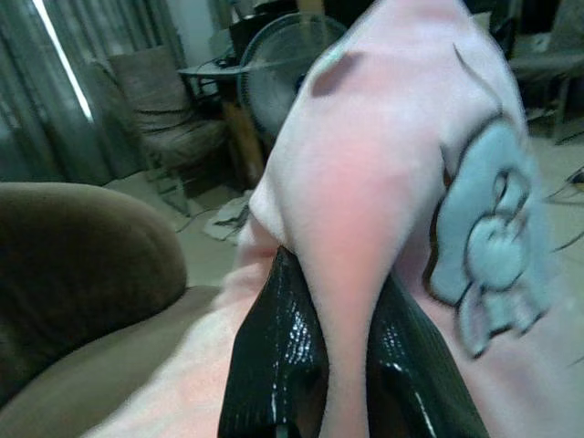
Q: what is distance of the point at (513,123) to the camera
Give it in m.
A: roughly 0.113 m
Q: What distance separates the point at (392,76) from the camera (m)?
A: roughly 0.105 m
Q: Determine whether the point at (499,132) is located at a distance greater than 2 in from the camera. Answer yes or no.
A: yes
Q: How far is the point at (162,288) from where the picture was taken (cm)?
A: roughly 73.2 cm
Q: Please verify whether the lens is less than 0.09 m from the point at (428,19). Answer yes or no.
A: no
